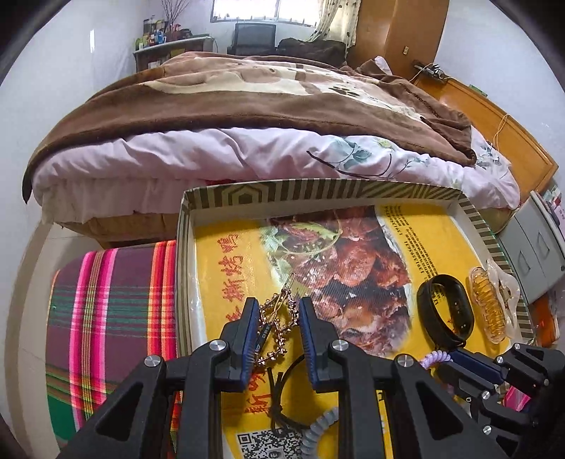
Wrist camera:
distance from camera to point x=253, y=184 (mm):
154
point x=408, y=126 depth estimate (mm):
602
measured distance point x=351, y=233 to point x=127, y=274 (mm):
185
